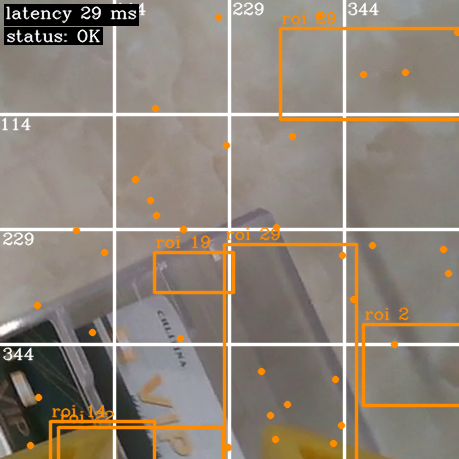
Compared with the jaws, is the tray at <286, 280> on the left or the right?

right

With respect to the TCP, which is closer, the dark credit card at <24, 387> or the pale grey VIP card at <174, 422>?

the pale grey VIP card

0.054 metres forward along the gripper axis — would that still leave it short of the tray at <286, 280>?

yes

